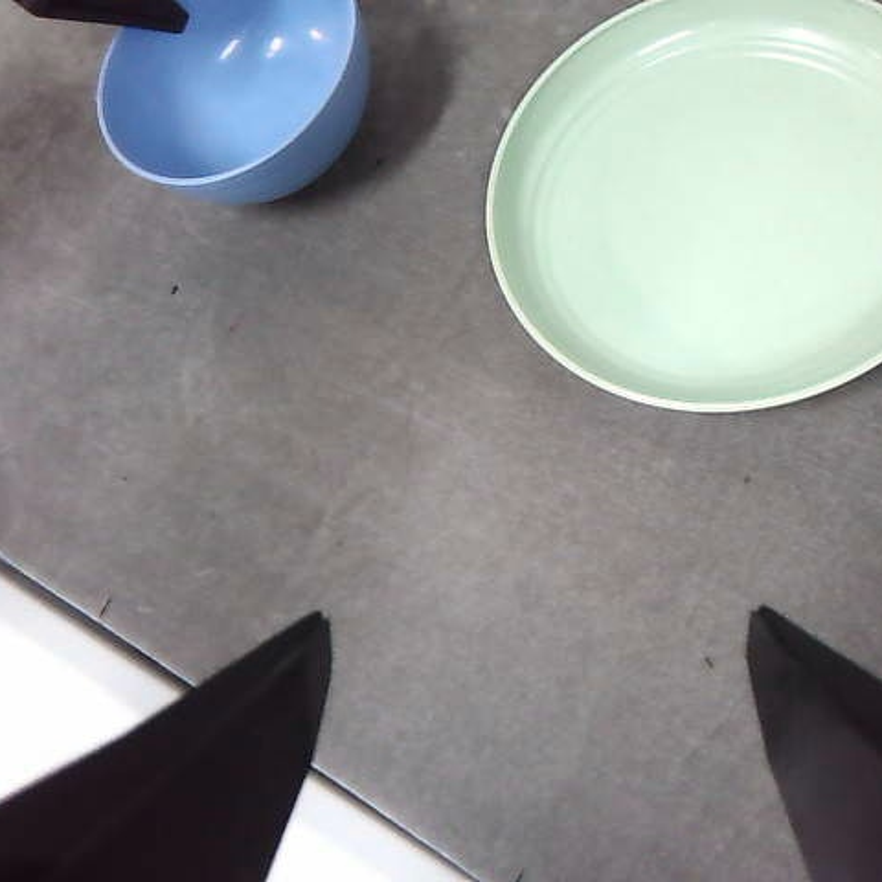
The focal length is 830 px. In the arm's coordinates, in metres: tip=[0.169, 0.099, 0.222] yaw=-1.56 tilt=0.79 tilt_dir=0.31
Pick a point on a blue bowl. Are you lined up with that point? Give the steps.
Blue bowl: pixel (236, 109)
Where the gripper would land, going straight down: (692, 713)
Offset right in the picture ≈ -0.215 m
Offset up in the picture ≈ 0.301 m
Picture right, in the arm's axes = (cos(yaw), sin(yaw)) = (cos(-1.56), sin(-1.56)) = (0.011, -1.000)
Picture up, in the arm's axes = (-sin(yaw), cos(yaw)) = (1.000, 0.011)
Move = offset right × picture right + offset up × picture up = -0.215 × (0.011, -1.000) + 0.301 × (1.000, 0.011) = (0.299, 0.218) m
Goal = tip + move = (0.169, 0.099) + (0.299, 0.218) = (0.468, 0.317) m
Distance to move = √(0.299² + 0.218²) = 0.370 m
Lined up (within 0.02 m)? 0.370 ≥ 0.02, so no
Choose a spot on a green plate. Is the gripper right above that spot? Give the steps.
Green plate: pixel (741, 188)
Where the gripper would land, going straight down: (692, 713)
Offset right in the picture ≈ 0.035 m
Offset up in the picture ≈ 0.217 m
Picture right, in the arm's axes = (cos(yaw), sin(yaw)) = (cos(-1.56), sin(-1.56)) = (0.011, -1.000)
Picture up, in the arm's axes = (-sin(yaw), cos(yaw)) = (1.000, 0.011)
Move = offset right × picture right + offset up × picture up = 0.035 × (0.011, -1.000) + 0.217 × (1.000, 0.011) = (0.217, -0.033) m
Goal = tip + move = (0.169, 0.099) + (0.217, -0.033) = (0.386, 0.066) m
Distance to move = √(0.217² + (-0.033)²) = 0.219 m
Lined up (within 0.02 m)? 0.219 ≥ 0.02, so no
